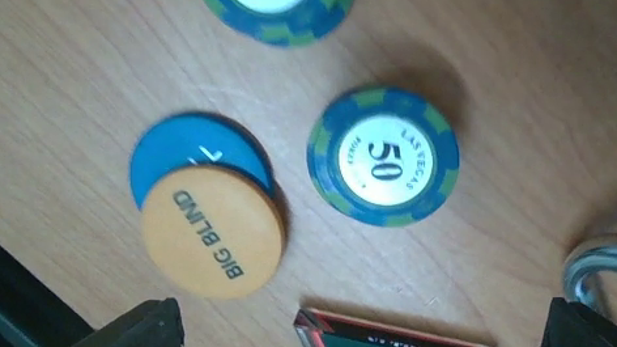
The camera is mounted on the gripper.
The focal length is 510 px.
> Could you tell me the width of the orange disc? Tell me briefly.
47 millimeters, roughly.
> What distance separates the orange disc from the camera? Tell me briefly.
About 167 millimeters from the camera.
